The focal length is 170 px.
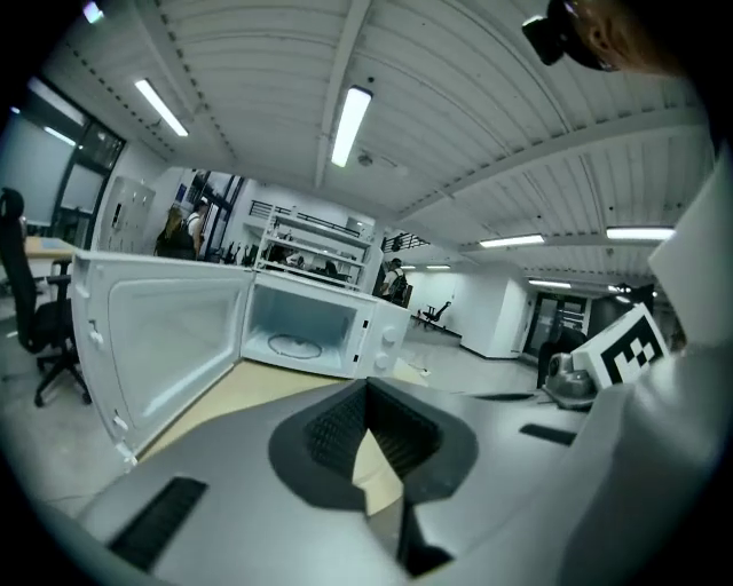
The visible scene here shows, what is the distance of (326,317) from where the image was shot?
67.1 cm

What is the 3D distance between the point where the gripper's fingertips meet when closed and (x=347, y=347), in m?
0.368

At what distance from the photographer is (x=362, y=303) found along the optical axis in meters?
0.454

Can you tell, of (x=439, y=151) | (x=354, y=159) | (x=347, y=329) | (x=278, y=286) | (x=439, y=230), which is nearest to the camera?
(x=278, y=286)

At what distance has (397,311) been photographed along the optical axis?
1.455ft

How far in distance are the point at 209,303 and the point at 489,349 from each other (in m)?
5.402

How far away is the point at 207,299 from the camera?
24.3 centimetres

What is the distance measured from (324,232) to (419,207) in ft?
6.180

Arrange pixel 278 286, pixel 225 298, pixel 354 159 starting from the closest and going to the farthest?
pixel 225 298, pixel 278 286, pixel 354 159

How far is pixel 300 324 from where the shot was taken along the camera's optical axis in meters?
0.638

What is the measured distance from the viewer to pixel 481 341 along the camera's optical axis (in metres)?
4.245

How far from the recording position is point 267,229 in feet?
8.291

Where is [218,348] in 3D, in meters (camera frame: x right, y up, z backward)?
(-0.315, -0.118, -0.294)

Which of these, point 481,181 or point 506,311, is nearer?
point 481,181

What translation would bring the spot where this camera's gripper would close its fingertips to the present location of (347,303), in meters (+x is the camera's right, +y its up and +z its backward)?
(-0.055, 0.026, -0.335)

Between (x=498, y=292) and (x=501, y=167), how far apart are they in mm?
3645

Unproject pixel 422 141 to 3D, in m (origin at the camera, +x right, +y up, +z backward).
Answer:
(0.681, 1.842, -1.632)

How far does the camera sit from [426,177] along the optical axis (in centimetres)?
230.9

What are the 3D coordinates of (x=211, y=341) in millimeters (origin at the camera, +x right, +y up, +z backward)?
(-307, -96, -270)

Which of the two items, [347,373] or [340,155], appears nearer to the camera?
[347,373]

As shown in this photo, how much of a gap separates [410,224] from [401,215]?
13.69 inches

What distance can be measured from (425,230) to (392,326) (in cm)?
416.0

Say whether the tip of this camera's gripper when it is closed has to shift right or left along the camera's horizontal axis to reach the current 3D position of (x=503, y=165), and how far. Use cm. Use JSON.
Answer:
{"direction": "right", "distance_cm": 159.6}

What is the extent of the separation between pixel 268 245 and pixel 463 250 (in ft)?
15.248

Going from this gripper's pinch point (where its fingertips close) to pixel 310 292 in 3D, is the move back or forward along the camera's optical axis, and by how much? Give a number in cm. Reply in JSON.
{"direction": "forward", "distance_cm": 31.1}

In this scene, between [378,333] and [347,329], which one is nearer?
[378,333]

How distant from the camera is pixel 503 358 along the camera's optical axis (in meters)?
4.205
